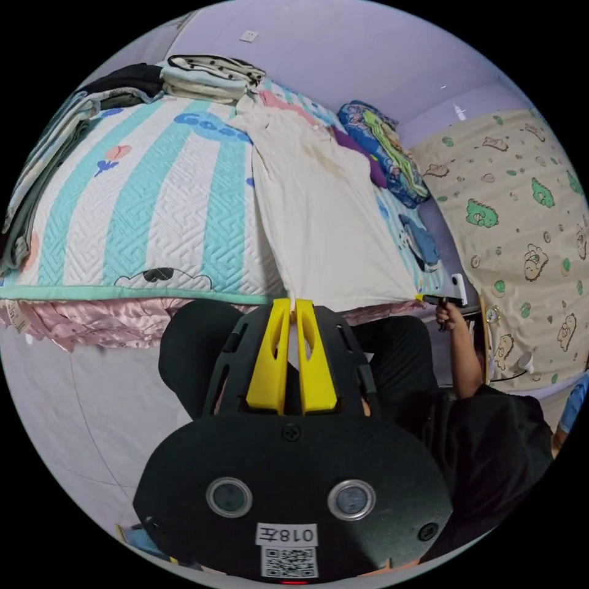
The range from the camera to pixel (408, 244) is 1078 mm.
Pixel (190, 258) has a depth from the camera of 268 mm.
Going straight from pixel (325, 167) to pixel (382, 175) covers 700 mm.
In this image, the depth of pixel (184, 189) is roughly 258 mm.
Comparing how far pixel (382, 175) and pixel (447, 247) are from the camera, the farther is pixel (447, 247).
From the viewpoint of this photo, pixel (189, 231) is 261 mm away.
